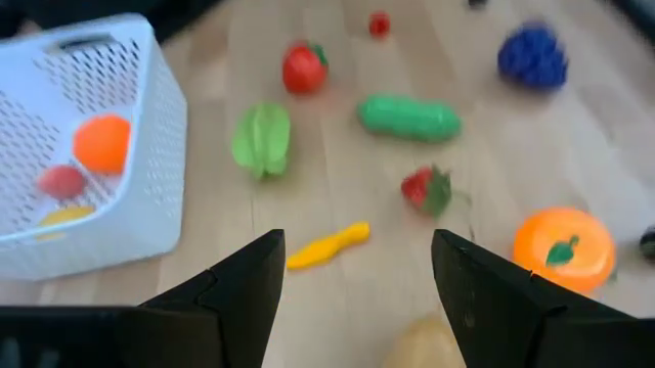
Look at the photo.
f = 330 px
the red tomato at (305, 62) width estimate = 1.6 in.
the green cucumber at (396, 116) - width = 1.3 in.
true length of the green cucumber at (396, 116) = 3.4 in.
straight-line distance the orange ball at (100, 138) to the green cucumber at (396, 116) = 9.9 in.
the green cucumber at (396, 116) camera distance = 10.9 in.
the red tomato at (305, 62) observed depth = 11.9 in.
